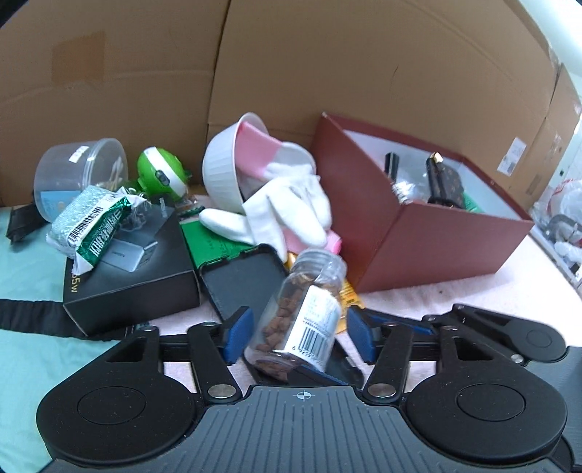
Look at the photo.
With the black box at pixel (x=135, y=277) set to zero depth, the black phone case at pixel (x=244, y=280) sits at 2.0 inches.
The white bowl at pixel (x=222, y=171) sits 9.0 inches from the camera.
From the viewpoint of this photo, the green packet at pixel (x=95, y=222) is 5.7 inches away.
Along the camera's viewing axis, the dark red box at pixel (x=437, y=251) is 9.3 inches out.
From the look of it, the green gadget at pixel (x=160, y=175) is 8.4 inches from the camera.
Relative to the camera, the surface at (x=110, y=123) sits at a depth of 8.8 inches.
The surface at (x=263, y=207) and the surface at (x=425, y=440) differ in depth, and the closer of them is the surface at (x=425, y=440).
The distance between the lens and the surface at (x=104, y=261) is 6.1 inches.
